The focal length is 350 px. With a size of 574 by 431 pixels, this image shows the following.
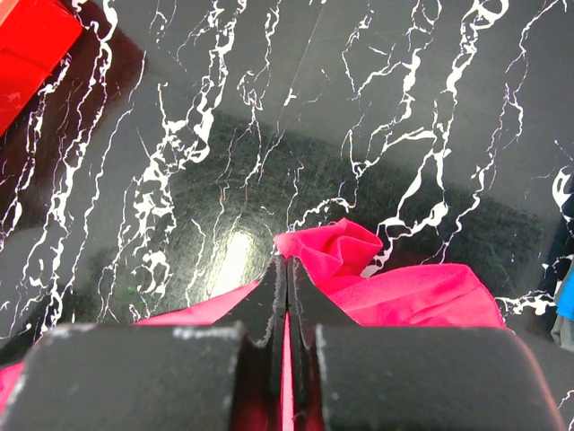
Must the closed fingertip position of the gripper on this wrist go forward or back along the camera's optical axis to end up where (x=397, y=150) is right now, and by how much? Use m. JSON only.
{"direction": "forward", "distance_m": 0.138}

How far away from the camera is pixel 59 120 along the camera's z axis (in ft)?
1.215

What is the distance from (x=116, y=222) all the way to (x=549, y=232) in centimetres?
37.9

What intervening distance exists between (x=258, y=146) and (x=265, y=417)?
0.892 feet

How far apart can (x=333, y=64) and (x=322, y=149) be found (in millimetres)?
75

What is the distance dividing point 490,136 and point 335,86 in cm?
13.0

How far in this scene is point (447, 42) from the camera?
0.920 ft

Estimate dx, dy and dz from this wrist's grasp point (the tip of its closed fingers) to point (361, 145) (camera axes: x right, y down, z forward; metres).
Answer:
(0.062, -0.082, 0.145)

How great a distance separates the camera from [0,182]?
0.387 meters

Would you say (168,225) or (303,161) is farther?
(168,225)

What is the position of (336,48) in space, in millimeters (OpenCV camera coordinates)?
(40, -147, 302)

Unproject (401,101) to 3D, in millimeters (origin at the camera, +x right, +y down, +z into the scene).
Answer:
(91, -97, 288)

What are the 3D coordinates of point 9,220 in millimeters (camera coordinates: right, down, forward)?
(-310, 1, 383)

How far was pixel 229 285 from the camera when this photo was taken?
320mm

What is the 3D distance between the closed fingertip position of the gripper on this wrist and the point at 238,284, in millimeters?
178

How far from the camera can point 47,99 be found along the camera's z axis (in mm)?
375

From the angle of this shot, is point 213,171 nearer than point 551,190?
No

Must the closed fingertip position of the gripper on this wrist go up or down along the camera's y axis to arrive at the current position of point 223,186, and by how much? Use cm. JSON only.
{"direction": "up", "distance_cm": 5.0}

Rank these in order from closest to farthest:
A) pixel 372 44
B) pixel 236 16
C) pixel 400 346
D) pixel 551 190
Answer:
1. pixel 400 346
2. pixel 551 190
3. pixel 372 44
4. pixel 236 16

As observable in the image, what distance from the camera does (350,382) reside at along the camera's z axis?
0.031 meters

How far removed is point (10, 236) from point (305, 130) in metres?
0.344

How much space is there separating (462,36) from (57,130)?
1.313 feet

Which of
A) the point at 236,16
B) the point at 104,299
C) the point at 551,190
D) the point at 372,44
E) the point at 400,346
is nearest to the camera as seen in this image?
the point at 400,346

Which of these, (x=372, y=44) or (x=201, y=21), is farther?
(x=201, y=21)

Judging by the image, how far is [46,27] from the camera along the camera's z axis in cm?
32.9

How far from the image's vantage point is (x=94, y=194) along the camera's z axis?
0.357m

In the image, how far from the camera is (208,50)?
0.331 m
